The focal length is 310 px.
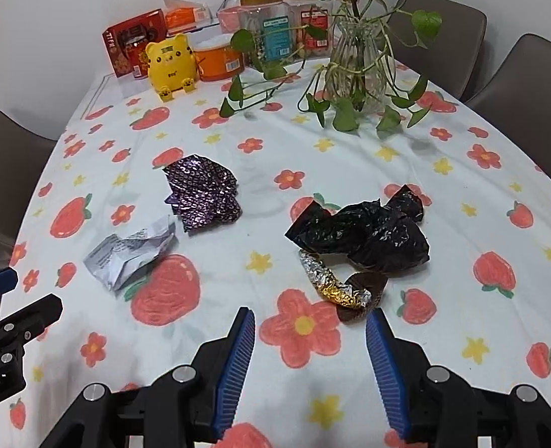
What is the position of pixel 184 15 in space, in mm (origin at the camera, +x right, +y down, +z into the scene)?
(-282, -606, 727)

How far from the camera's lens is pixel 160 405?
6.5 cm

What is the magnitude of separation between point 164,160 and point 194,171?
14.0cm

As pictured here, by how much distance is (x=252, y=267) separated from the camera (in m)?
0.287

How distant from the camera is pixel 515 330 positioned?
20.2cm

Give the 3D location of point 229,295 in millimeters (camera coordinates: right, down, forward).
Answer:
(-42, 63, 271)

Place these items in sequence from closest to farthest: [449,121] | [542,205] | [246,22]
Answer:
[542,205] → [449,121] → [246,22]

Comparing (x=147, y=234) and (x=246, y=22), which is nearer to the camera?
(x=147, y=234)

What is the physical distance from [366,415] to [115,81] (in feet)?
3.187

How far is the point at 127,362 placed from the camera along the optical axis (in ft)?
0.776

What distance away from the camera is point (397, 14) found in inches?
34.79

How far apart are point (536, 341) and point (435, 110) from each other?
0.390m

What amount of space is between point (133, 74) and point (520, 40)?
1.067 metres

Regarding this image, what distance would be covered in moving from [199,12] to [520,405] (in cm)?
99.7

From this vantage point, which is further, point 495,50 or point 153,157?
point 495,50

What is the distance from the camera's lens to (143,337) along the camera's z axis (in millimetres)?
252

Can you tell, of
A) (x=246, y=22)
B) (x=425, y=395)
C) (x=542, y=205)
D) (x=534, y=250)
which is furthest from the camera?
(x=246, y=22)

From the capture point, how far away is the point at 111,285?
27.5cm

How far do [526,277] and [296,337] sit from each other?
237 millimetres

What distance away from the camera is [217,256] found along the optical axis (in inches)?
11.84

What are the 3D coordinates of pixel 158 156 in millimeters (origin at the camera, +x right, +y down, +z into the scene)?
(-177, -101, 436)

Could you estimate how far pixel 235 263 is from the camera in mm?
293

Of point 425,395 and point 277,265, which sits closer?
point 425,395
